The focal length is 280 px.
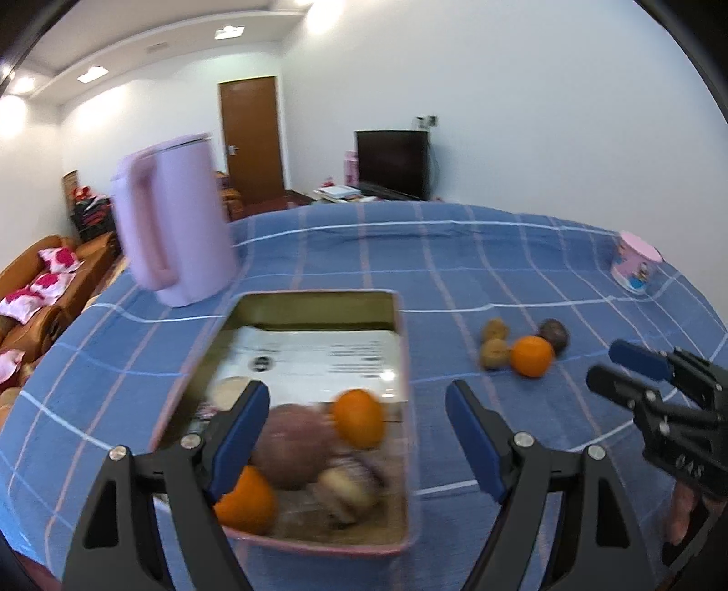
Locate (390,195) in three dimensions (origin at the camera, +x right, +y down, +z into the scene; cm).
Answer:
(23.3, -79.1, 178.5)

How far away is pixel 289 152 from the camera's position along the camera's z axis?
3.628 meters

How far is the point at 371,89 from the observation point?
169.2 cm

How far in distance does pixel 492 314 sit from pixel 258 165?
14.140 ft

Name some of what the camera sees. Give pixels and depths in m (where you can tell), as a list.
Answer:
- pink tin (401, 364)
- tall pink kettle (178, 227): 0.270 m
- purple-brown round fruit (291, 446): 0.128 m

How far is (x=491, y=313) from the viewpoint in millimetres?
279

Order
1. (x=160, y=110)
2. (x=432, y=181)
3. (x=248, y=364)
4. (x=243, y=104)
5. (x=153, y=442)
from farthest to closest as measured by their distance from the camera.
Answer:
1. (x=243, y=104)
2. (x=160, y=110)
3. (x=432, y=181)
4. (x=248, y=364)
5. (x=153, y=442)

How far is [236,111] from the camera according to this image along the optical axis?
298.0 cm

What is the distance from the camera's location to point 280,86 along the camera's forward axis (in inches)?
121.04

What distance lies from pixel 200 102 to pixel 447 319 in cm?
438.1

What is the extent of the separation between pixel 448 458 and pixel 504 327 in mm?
137

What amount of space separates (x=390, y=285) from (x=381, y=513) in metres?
0.253

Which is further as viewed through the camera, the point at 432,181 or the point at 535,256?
the point at 432,181

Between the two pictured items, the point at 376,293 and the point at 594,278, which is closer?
the point at 376,293

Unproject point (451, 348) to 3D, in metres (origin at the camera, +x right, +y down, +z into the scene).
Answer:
(0.087, 0.034, 0.242)

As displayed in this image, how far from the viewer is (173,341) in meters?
0.261

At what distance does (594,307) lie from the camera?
279mm

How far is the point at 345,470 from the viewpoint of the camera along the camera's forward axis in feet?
0.425
